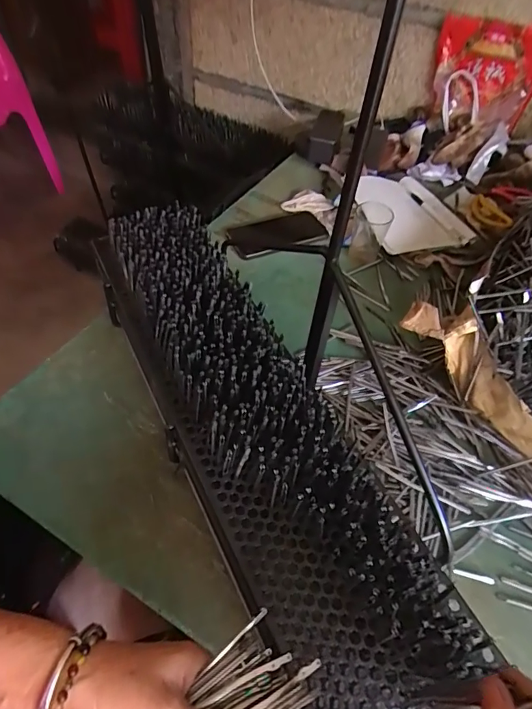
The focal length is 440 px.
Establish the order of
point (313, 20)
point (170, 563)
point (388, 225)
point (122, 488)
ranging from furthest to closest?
point (313, 20) > point (388, 225) > point (122, 488) > point (170, 563)

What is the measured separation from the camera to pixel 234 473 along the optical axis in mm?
383

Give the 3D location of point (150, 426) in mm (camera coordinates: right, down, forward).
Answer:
(-132, 83, 503)

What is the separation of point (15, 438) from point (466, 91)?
1.031m

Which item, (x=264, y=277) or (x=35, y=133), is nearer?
(x=264, y=277)

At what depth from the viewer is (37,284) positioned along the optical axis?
1.470 m

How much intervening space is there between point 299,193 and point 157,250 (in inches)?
15.04

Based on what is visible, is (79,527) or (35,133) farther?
(35,133)

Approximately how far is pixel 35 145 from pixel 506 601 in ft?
6.641

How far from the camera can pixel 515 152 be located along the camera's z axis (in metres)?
0.892

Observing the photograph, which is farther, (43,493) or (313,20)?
(313,20)

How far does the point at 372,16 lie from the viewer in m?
0.940

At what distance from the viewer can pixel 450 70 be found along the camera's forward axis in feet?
3.006

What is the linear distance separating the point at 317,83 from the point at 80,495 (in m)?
1.076

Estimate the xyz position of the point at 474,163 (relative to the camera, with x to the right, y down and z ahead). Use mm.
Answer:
(422, -387, 896)

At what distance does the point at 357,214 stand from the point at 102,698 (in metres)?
0.658

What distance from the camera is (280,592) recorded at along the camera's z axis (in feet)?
1.073

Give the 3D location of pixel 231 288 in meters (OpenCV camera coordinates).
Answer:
(-0.038, -0.071, 0.480)

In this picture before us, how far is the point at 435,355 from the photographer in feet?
1.984

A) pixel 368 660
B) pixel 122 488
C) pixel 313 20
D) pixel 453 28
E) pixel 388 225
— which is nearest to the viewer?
pixel 368 660

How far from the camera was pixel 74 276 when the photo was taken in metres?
1.520

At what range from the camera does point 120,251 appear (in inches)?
20.58

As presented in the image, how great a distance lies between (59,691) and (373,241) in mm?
680
